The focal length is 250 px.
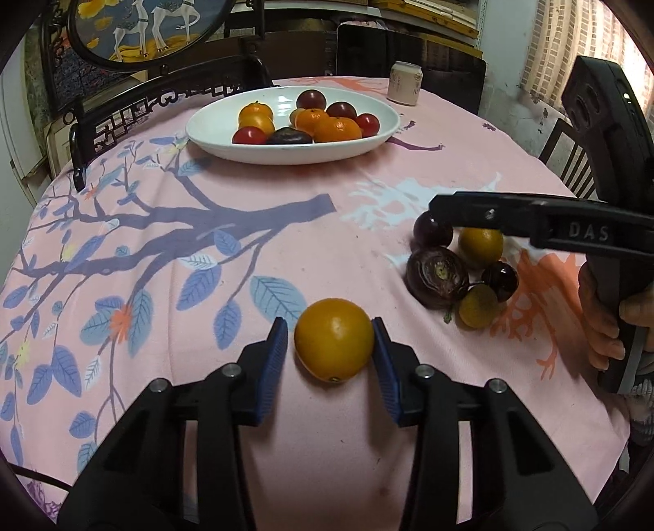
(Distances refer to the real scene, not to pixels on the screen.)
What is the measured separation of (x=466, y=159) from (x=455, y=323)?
245 mm

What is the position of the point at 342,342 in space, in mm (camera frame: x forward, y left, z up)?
(96, -6, -33)

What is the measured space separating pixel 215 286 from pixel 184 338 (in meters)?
0.037

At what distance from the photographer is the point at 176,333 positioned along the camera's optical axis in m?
0.118

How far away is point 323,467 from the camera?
0.084 meters

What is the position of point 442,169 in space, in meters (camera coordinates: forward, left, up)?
(0.251, -0.131, 0.101)

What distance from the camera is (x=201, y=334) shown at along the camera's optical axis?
12.0 centimetres

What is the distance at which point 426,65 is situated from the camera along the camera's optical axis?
145.0cm

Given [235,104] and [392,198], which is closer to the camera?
[392,198]

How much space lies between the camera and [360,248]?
0.167m

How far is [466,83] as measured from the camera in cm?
117.8

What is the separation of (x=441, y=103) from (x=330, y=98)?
0.315 metres

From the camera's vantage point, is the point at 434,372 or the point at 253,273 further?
the point at 253,273

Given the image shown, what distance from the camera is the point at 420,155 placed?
0.875ft

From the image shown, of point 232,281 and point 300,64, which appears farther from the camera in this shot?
point 300,64

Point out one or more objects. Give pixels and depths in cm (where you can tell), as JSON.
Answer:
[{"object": "white oval plate", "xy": [229, 143]}, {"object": "loose orange", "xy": [333, 345], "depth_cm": 9.5}, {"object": "drink can", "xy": [405, 88], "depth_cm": 39.1}]

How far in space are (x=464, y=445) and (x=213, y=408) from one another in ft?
0.391

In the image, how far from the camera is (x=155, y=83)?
261 mm
